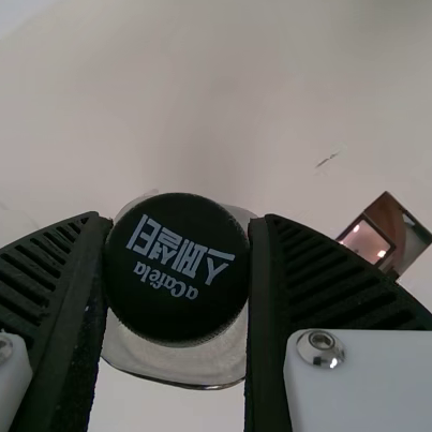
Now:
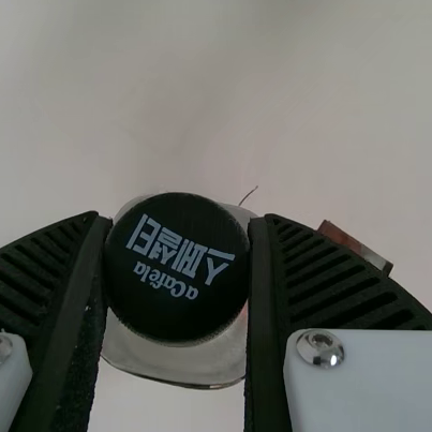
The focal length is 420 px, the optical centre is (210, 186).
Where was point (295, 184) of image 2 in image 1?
[367, 158]
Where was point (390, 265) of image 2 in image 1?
out of view
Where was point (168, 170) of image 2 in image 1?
[268, 127]
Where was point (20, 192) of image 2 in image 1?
[154, 122]
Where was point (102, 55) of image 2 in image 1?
[231, 28]
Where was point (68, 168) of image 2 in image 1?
[191, 111]
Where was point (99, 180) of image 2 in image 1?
[214, 124]
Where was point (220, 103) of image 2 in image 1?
[318, 83]
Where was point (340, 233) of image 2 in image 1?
[397, 202]
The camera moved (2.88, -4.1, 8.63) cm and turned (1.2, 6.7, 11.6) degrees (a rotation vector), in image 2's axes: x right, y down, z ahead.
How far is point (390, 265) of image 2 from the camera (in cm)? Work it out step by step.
In image 1: out of view, so can't triangulate
Estimated depth ≈ 30.1 cm
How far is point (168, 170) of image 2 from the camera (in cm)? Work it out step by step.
In image 1: (268, 127)
Lens distortion: small
With the camera's turn undone = (268, 127) rotated by (-1.2, -6.7, -11.6) degrees = (207, 131)
Parallax in x = 207 − 168 = 39 px
Pixels from centre = 207 − 210 = -3 px
Depth = (focal length × move right − pixels from centre × move ahead) / parallax = (420 × 2.88 − (-3) × 8.63) / 39 = (1209.6 − (-25.89)) / 39 = 1235.49 / 39 = 31.7 cm
